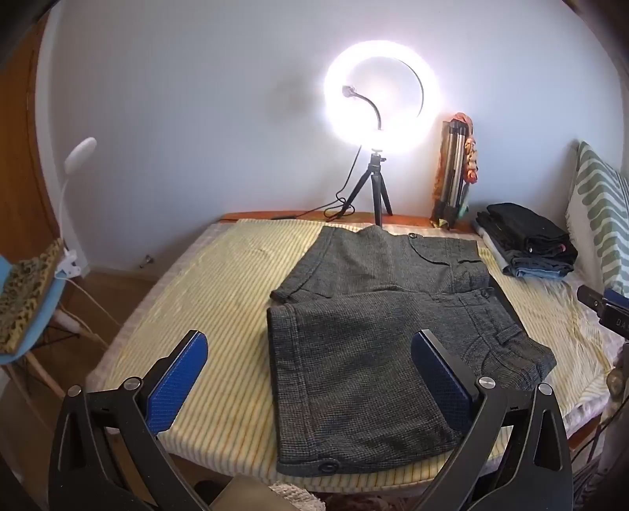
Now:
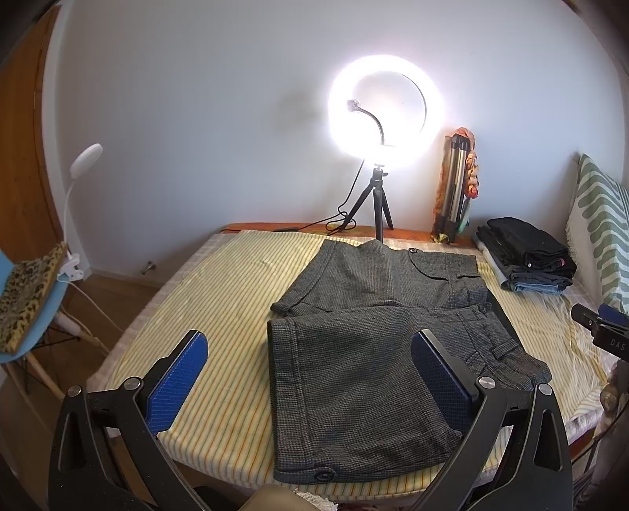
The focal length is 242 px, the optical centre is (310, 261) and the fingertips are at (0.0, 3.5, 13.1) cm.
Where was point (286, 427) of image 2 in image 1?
[288, 417]
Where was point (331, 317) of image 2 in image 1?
[332, 303]
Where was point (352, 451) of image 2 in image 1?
[357, 441]
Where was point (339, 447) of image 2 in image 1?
[343, 436]
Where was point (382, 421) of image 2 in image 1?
[386, 409]
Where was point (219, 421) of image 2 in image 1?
[220, 413]
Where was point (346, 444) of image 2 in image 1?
[350, 433]
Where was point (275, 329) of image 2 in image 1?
[274, 316]
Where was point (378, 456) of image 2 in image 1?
[383, 446]
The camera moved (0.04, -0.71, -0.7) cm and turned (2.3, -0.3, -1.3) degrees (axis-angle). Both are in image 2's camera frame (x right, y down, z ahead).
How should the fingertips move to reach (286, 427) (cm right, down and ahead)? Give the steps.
Same point in image 1: (288, 417)
Lens distortion: too large to triangulate
Depth ~ 20.3 cm
Right of the camera ~ -2.4 cm
Down from the camera ~ 16.9 cm
Offset = (right, down, depth) - fingertips = (-2.4, 16.9, 20.3) - (0.0, 3.5, 13.1) = (-2.4, 13.4, 7.2) cm
Between the fingers? no
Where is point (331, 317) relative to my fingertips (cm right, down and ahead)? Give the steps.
Same point in image 1: (332, 303)
Lens distortion: small
With the camera's turn undone = (332, 303) rotated by (-2.3, 0.3, 1.3) degrees = (332, 314)
Parallax in y = 314 - 317 = -3 px, too small to triangulate
Depth ~ 32.1 cm
Right of the camera ~ 2.8 cm
Down from the camera ~ 7.7 cm
Offset = (right, down, depth) - fingertips = (2.8, 7.7, 32.1) - (0.0, 3.5, 13.1) = (2.8, 4.2, 19.0) cm
Between the fingers? no
